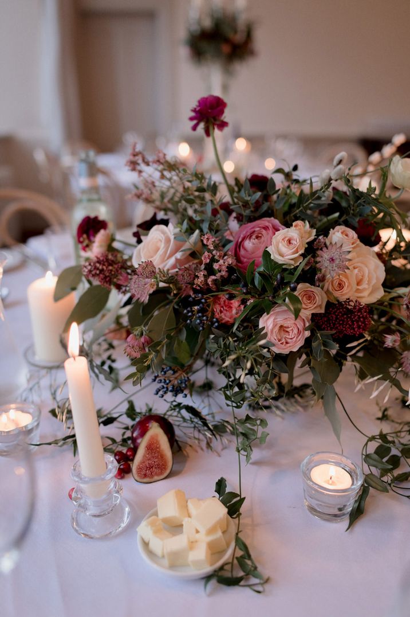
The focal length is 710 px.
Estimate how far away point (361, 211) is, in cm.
79.8
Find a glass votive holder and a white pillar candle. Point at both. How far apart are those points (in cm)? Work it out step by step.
Glass votive holder: at (330, 485), depth ≈ 71.1 cm
White pillar candle: at (83, 413), depth ≈ 64.7 cm
Gap in the image plane ≈ 25.1 cm
Depth gap = 71.1 - 64.7 = 6.4 cm
Total distance = √(gap in the image plane² + depth gap²) = √(25.1² + 6.4²) = 25.9 cm
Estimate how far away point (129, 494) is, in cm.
74.1
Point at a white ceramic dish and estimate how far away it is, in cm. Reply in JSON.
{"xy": [185, 569], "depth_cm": 62.9}
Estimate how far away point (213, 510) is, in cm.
65.3
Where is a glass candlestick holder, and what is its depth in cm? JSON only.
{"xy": [98, 502], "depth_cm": 68.2}
